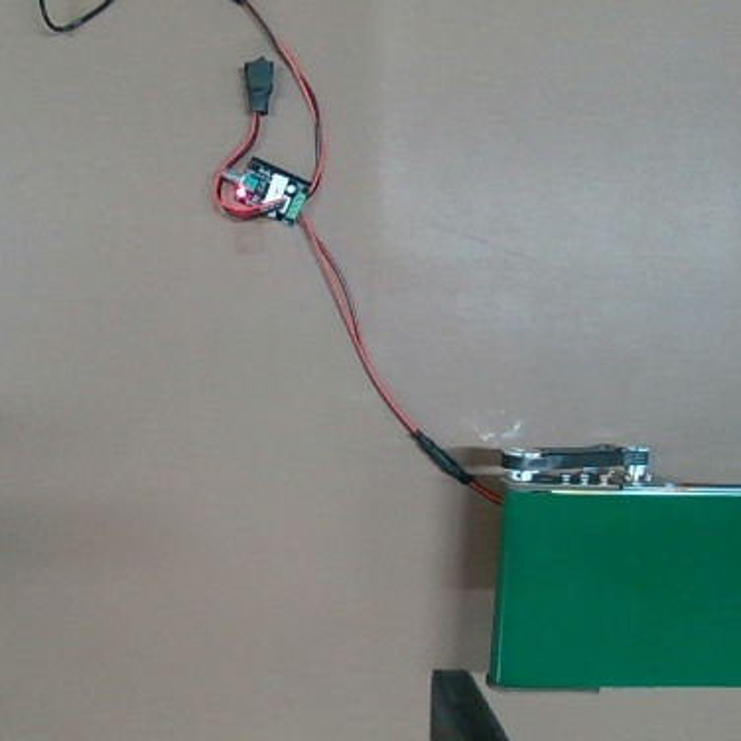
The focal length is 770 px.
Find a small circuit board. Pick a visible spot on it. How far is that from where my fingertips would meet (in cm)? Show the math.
Where the fingertips would meet: pixel (210, 691), depth ≈ 16.4 cm
Small circuit board: pixel (263, 186), depth ≈ 56.6 cm
Ahead = object depth − fingertip depth = 56.6 − 16.4 = 40.2 cm
Right of the fingertips ≈ 1.4 cm
Down from the fingertips ≈ -22.3 cm
Total distance = √(ahead² + right² + down²) = √(40.2² + 1.4² + (-22.3)²) = 46.0 cm
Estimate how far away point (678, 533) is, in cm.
55.1
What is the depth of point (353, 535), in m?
0.61
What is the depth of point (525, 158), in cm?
58.1
